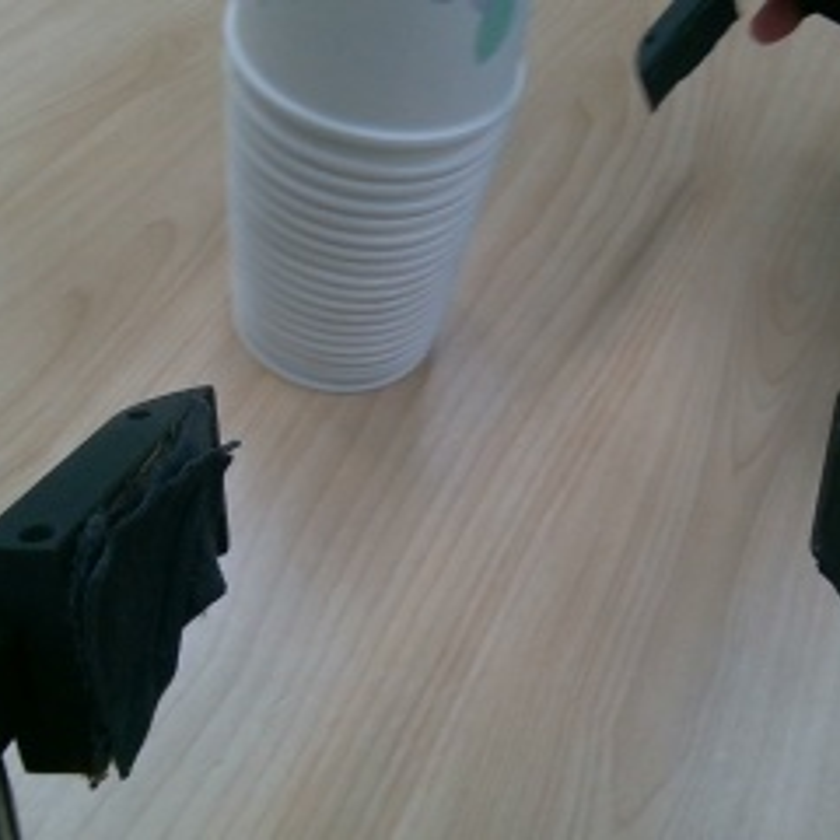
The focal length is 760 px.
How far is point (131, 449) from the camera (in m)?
0.077
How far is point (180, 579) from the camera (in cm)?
8.2
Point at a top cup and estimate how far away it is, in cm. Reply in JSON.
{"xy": [386, 64], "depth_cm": 15.6}
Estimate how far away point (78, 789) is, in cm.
18.0
